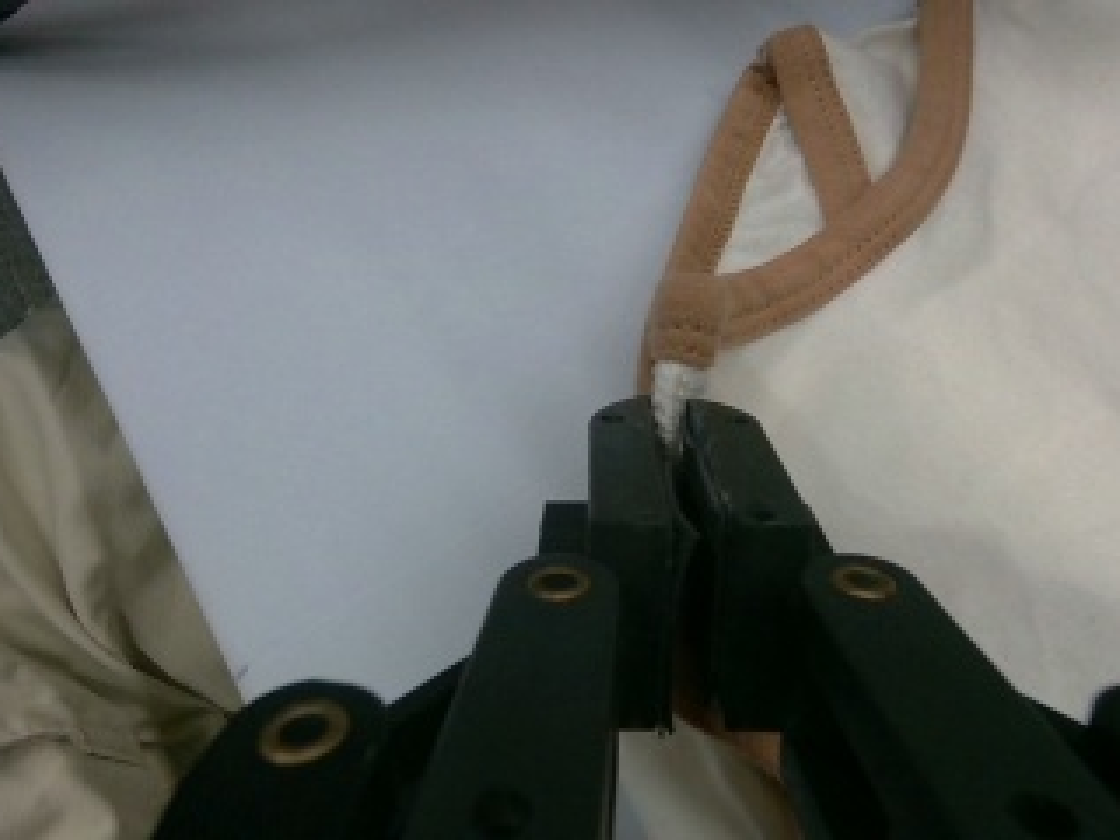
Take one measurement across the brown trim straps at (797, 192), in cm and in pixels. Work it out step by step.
Physical size: about 4.5 cm
Edges: (704, 157), (907, 233)
Size in pixels = sqrt((907 - 704)^2 + (233 - 157)^2) = 217 px
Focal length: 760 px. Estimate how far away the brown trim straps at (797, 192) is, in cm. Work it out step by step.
Depth = focal length * physical size / size in pixels = 760 * 4.5 / 217 = 15.8 cm
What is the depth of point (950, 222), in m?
0.159
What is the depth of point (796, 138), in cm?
16.6
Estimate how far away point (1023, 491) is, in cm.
13.2
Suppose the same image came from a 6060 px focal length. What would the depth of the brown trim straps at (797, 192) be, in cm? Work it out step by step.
Depth = focal length * physical size / size in pixels = 6060 * 4.5 / 217 = 125.7 cm
